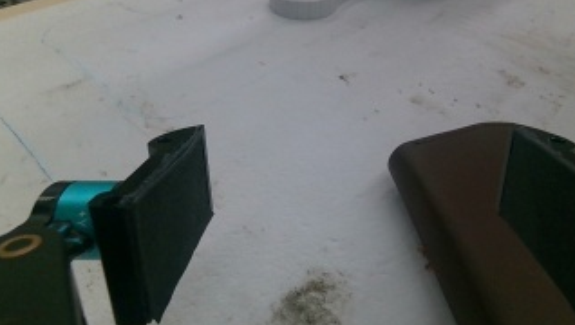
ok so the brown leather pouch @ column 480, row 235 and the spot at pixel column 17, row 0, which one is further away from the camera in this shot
The spot at pixel column 17, row 0
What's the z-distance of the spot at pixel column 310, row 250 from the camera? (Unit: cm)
Around 17.1 centimetres
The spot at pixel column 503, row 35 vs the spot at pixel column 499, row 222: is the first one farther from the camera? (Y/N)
Y
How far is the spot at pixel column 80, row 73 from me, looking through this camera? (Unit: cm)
Around 27.3 centimetres
